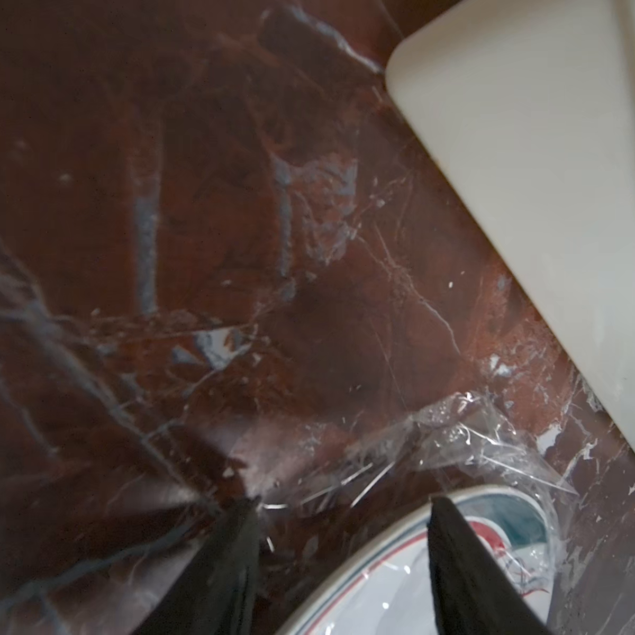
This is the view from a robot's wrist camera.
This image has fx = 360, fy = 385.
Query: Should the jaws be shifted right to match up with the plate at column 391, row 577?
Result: Yes
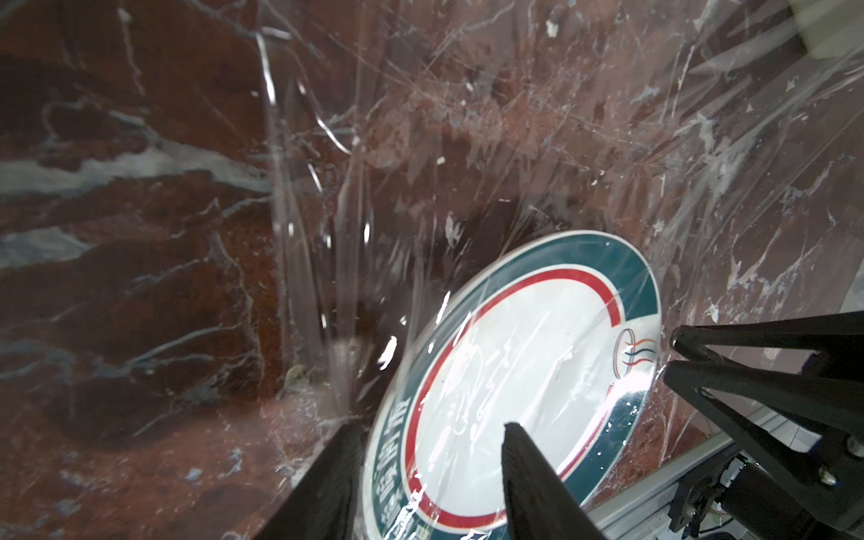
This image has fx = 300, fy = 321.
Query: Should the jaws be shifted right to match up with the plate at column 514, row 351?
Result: Yes
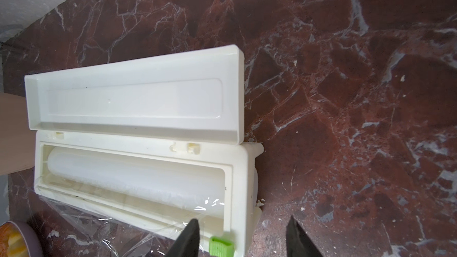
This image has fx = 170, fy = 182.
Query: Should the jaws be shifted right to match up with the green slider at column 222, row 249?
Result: No
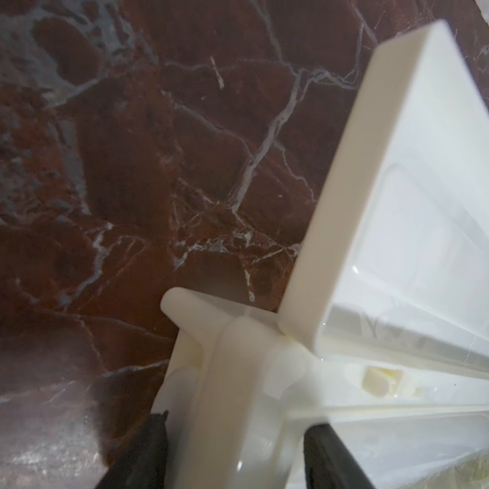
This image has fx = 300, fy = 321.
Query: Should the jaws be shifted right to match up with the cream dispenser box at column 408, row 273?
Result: Yes
